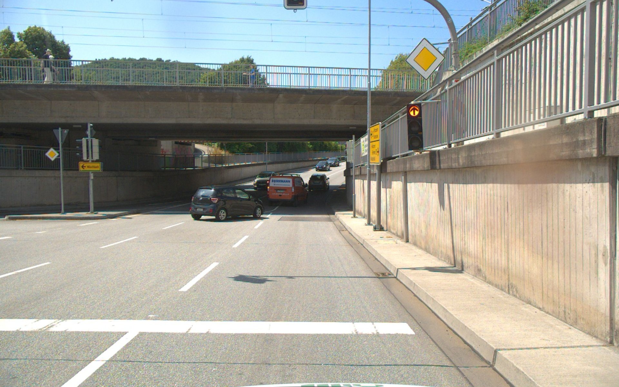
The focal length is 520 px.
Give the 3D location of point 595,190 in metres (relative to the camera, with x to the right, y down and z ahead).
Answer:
(2.65, 0.00, 4.90)

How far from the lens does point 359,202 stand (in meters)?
25.4

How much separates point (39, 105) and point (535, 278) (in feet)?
97.0

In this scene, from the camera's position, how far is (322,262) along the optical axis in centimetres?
1103

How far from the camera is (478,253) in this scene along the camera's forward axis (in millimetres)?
8294

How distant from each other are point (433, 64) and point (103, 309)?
294 inches

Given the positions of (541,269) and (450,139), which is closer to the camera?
(541,269)

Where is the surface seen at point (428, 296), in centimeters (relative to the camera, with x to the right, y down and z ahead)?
(158, 140, 719)

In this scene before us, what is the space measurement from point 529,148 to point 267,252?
7685mm

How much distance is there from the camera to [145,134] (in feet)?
132

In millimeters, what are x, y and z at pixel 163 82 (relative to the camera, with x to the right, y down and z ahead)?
(-8991, -6128, 31013)

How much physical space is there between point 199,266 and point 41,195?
2390 centimetres

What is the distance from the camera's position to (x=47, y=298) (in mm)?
7080

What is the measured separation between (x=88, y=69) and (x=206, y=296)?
26781 mm

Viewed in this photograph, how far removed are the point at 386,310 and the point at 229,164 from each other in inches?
2255

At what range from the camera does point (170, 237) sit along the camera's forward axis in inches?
622

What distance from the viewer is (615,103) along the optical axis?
15.3ft

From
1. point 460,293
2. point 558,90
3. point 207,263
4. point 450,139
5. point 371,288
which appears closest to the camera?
point 558,90

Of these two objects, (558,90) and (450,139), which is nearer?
(558,90)

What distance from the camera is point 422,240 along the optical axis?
12.2m

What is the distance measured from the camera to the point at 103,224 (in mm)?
20368

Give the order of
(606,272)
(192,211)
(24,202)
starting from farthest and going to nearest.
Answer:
(24,202) → (192,211) → (606,272)

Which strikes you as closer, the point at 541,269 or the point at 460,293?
the point at 541,269
